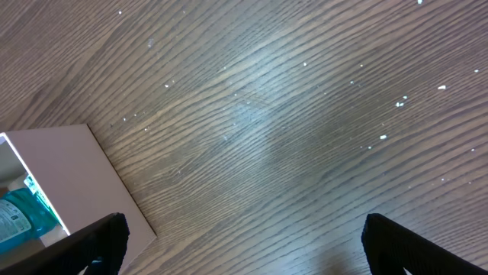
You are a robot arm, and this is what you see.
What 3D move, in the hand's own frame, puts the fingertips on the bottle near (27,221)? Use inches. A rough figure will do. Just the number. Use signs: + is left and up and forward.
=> (11, -7, 7)
